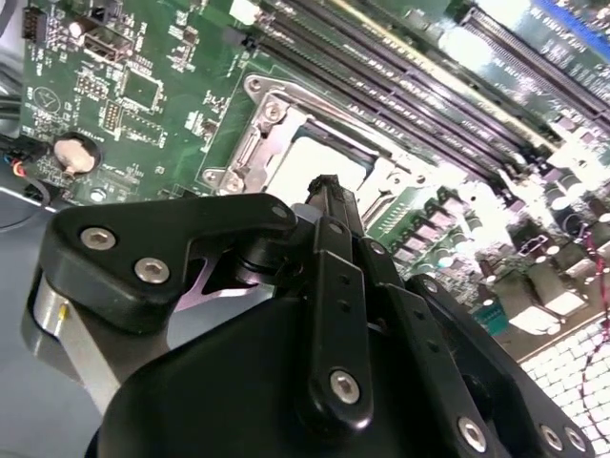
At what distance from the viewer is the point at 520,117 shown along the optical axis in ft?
0.553

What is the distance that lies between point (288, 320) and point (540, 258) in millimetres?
184

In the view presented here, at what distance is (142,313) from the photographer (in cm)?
7.0

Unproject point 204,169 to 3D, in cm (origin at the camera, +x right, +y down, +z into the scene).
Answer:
(-5.3, -3.0, 20.0)

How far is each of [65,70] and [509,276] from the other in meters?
0.266

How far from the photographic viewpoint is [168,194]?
0.697 feet

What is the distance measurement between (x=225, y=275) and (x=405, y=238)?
134mm

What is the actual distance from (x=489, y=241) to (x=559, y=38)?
10.9 cm

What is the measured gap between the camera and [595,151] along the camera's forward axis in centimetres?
18.0

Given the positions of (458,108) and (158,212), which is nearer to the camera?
(158,212)

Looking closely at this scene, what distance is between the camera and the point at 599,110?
15.7 centimetres

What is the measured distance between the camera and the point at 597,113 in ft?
0.518

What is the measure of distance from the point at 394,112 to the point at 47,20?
0.509 ft

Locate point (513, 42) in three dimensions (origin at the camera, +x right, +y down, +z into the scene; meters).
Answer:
(0.080, -0.070, 0.143)

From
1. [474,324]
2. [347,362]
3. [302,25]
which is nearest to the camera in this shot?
[347,362]

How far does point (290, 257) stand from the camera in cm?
11.4

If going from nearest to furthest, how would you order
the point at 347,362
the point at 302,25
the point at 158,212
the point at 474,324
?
the point at 347,362 → the point at 158,212 → the point at 474,324 → the point at 302,25

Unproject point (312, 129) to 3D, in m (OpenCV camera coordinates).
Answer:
(0.004, -0.046, 0.178)

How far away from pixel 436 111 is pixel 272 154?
0.257 ft

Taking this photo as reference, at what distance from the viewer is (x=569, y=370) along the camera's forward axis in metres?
0.202

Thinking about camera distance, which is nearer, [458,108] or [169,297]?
[169,297]

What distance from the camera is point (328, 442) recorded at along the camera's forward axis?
0.062m

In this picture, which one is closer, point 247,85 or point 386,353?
point 386,353
